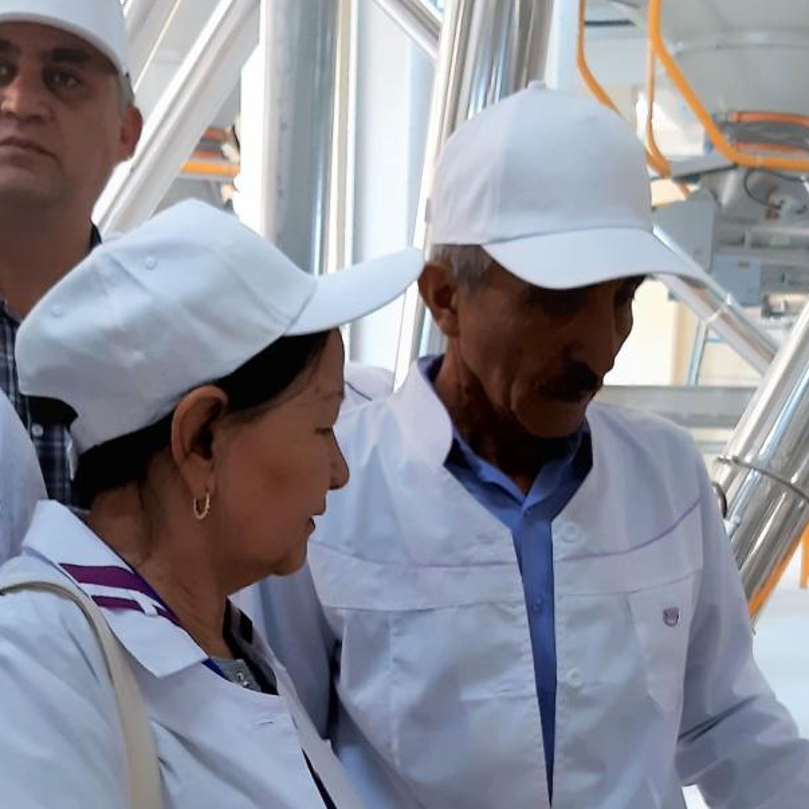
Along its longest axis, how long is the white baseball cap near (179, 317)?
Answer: 31 centimeters
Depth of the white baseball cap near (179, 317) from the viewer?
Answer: 186 centimeters
